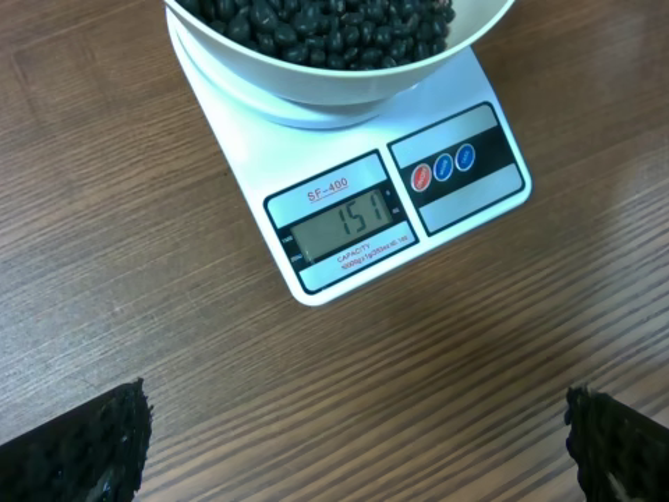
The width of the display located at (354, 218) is 2.0 centimetres.
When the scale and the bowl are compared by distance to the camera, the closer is the bowl.
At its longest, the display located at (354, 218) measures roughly 5.1 centimetres.
